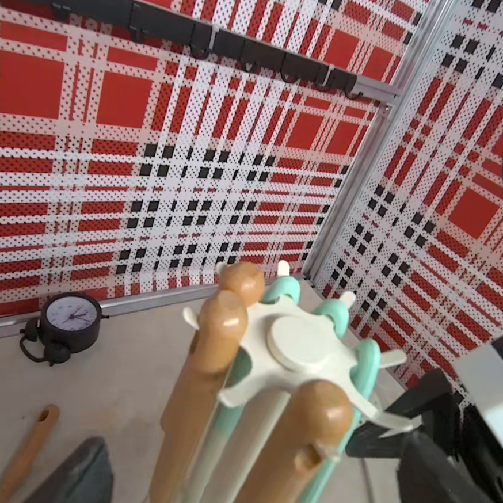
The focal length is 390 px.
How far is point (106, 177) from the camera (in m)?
0.594
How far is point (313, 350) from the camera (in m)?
0.159
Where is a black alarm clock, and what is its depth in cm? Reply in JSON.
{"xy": [64, 327], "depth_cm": 58.2}
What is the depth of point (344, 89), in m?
0.706
